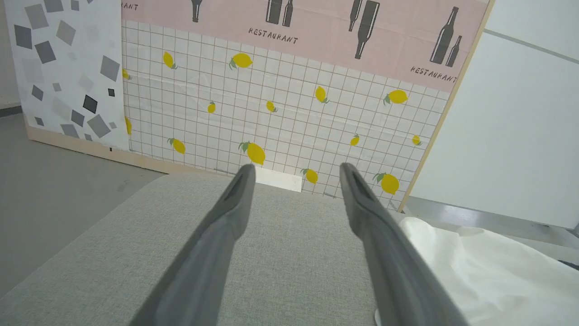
Input: I'm checking: the surface at (486, 121) further than 200 centimeters from the camera?
A. Yes
B. No
Output: B
Input: Tell me the distance between the camera and the patterned lemon-print panel seen at (280, 113).
A. 89.7 centimeters
B. 177.7 centimeters
Output: A
Input: how about the surface at (273, 265), is it farther than 50 centimeters from the camera
A. Yes
B. No
Output: B
Input: How far does the surface at (463, 220) lie from the point of view of this shot?
A. 24.2 centimeters
B. 111.4 centimeters
C. 11.3 centimeters
D. 52.0 centimeters
Output: B
Input: The surface at (117, 309) to the patterned lemon-print panel seen at (280, 113), how far?
A. 236.2 centimeters
B. 162.9 centimeters
C. 112.4 centimeters
D. 77.5 centimeters
Output: D
